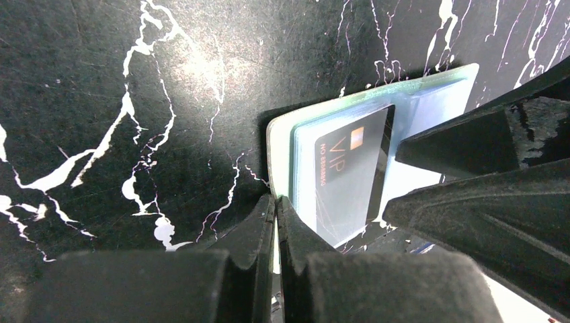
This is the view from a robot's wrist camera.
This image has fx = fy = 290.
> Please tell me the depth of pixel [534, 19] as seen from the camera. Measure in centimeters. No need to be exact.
~21 cm
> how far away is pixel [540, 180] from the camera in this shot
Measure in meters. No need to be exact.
~0.09 m
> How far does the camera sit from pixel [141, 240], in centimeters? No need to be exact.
~12 cm
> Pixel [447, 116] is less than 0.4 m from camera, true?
Yes
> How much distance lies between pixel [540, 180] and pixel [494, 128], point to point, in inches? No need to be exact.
~2 in
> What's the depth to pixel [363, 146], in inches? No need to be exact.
~6 in
